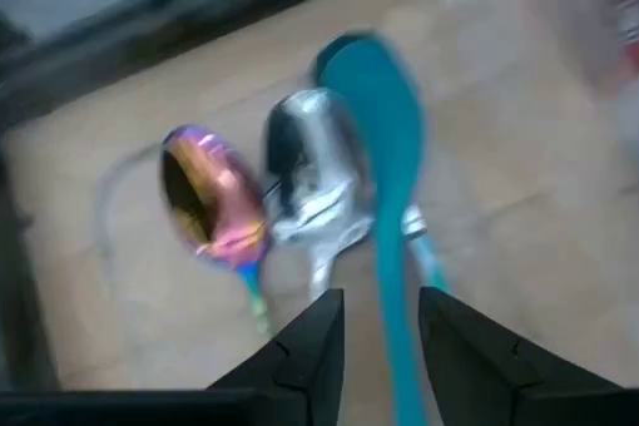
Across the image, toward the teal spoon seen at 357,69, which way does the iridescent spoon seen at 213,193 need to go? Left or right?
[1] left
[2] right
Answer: 2
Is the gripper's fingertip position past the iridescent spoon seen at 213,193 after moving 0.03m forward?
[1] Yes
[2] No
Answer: 2
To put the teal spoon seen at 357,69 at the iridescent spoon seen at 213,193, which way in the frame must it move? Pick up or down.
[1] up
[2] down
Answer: 2
